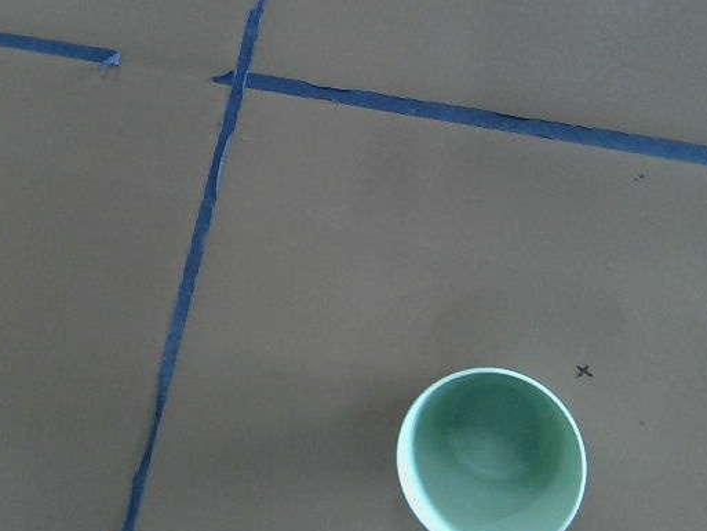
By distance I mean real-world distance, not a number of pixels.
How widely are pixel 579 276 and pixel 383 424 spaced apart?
0.134 meters

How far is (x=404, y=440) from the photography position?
277 mm

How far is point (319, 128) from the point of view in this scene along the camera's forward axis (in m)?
0.381

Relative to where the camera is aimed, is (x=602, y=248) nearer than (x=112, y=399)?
Yes

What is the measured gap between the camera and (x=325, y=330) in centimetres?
37.2

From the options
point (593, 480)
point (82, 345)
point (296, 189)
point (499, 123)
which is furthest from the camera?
point (82, 345)

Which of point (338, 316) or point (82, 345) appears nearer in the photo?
point (338, 316)

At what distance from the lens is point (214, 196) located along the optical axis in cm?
39.6

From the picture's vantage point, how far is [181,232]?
400 mm

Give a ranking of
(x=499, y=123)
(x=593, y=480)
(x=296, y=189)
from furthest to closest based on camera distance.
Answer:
1. (x=296, y=189)
2. (x=499, y=123)
3. (x=593, y=480)

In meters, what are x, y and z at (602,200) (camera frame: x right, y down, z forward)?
(0.133, -0.035, 0.337)

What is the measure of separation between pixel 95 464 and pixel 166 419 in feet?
0.186

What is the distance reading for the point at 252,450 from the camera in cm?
37.9

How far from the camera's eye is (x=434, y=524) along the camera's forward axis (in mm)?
271

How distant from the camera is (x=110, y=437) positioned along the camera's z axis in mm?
404

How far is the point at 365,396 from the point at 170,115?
8.50 inches

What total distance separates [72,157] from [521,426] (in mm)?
329

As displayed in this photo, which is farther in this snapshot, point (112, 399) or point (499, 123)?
point (112, 399)

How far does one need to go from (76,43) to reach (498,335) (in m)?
0.337

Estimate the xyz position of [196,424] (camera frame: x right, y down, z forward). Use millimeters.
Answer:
(-94, 95, 389)

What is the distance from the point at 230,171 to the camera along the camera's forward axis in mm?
394

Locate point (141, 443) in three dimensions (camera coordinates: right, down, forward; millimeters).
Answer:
(-130, 109, 398)

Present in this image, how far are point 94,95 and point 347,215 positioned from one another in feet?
0.643
